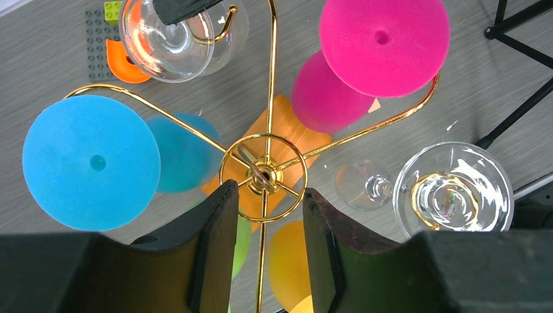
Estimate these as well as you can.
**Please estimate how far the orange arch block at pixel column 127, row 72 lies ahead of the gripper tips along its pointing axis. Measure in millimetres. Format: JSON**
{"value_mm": 338}

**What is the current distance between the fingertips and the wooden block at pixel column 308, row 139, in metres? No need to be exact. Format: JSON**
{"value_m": 0.34}

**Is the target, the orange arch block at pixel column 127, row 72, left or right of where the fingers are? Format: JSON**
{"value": "left"}

